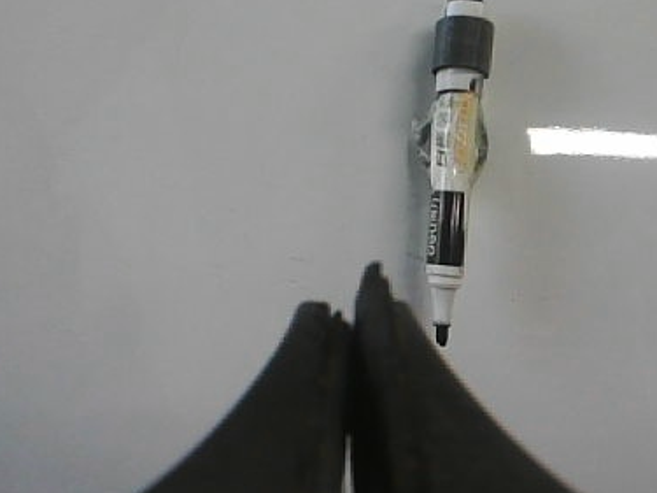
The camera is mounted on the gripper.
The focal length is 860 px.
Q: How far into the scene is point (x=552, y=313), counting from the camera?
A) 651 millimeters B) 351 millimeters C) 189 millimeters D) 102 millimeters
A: B)
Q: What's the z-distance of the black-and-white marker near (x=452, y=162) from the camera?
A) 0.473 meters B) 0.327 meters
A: B)
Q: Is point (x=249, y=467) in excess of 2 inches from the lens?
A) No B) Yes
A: B)
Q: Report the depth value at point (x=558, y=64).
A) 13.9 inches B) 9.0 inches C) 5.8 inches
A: A)
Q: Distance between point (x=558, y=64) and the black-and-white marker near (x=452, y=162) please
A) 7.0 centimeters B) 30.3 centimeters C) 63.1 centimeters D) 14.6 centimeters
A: A)
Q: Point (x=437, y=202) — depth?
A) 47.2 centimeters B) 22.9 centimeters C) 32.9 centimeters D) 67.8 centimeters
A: C)
